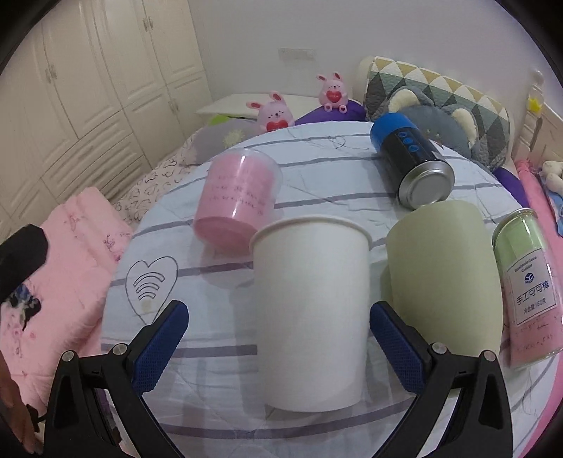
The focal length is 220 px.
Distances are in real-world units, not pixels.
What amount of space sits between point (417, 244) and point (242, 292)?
0.120 metres

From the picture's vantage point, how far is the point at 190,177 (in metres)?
0.261

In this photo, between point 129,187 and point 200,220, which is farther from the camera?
point 129,187

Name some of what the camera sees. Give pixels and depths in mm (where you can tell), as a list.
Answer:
- white paper cup (311, 314): 88 mm
- pale green cup (443, 278): 81 mm
- pink cup (236, 203): 147 mm
- round striped table (317, 169): 234 mm
- clear jar (528, 289)

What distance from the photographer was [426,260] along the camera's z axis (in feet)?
0.297

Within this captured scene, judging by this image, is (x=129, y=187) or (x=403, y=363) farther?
(x=129, y=187)

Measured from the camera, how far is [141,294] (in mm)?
161

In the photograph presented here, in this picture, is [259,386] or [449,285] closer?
[449,285]

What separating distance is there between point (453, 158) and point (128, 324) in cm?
45.2

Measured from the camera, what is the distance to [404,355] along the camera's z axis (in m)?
0.069

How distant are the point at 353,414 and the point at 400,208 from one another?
0.594 feet

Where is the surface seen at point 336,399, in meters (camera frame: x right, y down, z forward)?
(0.026, 0.071, 0.076)

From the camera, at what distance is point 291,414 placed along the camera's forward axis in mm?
100

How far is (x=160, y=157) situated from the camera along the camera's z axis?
5.010 ft

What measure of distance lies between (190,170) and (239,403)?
1.163 m

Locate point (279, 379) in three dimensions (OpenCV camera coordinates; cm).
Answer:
(0.1, 6.3, 8.5)

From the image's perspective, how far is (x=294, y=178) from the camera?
8.93 inches

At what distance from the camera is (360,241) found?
4.13 inches
